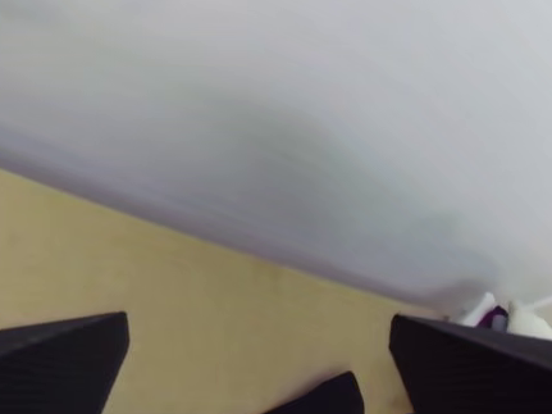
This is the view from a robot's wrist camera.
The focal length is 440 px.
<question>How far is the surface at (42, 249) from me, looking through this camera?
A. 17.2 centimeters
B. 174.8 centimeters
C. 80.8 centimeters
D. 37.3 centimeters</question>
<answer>D</answer>
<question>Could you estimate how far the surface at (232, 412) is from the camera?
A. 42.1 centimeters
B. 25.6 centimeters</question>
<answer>A</answer>
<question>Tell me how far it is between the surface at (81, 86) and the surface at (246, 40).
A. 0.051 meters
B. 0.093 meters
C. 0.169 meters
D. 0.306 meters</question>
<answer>C</answer>
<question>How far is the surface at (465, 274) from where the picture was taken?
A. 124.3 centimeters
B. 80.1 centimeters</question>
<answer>B</answer>
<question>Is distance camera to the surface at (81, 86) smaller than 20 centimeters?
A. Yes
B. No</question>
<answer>B</answer>
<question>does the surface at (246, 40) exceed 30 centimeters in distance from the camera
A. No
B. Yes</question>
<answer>B</answer>
